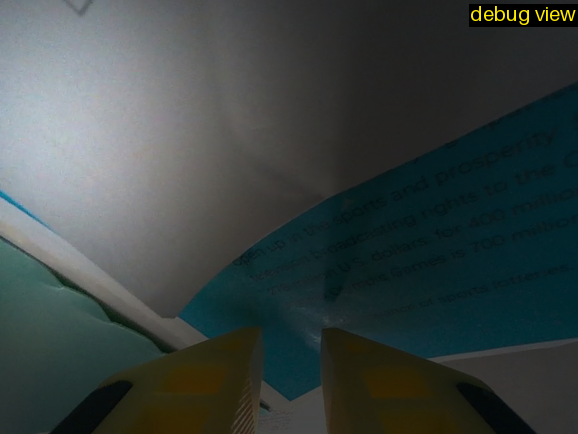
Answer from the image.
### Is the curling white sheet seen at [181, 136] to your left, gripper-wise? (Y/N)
Y

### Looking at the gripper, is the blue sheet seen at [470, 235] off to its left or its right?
Right

